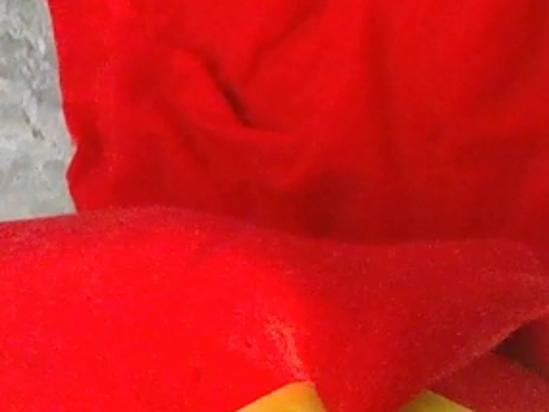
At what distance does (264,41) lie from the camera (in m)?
0.279

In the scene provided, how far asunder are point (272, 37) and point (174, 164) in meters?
0.062

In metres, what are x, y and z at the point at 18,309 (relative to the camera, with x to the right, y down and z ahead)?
(-0.049, 0.019, 0.151)

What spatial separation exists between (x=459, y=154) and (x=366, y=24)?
2.24 inches

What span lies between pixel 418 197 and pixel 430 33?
5.2 cm

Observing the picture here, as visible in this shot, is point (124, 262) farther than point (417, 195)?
No

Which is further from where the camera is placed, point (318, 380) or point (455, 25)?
point (455, 25)

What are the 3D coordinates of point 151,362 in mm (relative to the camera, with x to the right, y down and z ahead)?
(-21, 27, 138)

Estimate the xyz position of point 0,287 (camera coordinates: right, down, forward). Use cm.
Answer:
(-5.3, 1.6, 15.3)

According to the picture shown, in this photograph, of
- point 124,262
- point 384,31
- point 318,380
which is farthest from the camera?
point 384,31

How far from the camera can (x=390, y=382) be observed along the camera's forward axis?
82 millimetres

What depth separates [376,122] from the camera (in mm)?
242

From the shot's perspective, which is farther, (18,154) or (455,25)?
(18,154)

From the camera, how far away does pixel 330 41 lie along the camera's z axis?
0.259 metres

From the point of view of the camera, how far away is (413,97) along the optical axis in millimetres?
235

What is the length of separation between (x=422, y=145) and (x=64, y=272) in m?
0.125

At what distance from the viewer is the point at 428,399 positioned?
86mm

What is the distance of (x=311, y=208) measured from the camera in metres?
0.253

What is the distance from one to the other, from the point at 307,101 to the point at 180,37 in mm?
73

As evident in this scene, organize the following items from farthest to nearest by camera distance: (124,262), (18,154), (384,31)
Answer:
(18,154) > (384,31) > (124,262)

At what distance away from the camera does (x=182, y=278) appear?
0.132m

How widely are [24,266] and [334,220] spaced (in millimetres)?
120

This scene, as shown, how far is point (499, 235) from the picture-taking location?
217 millimetres
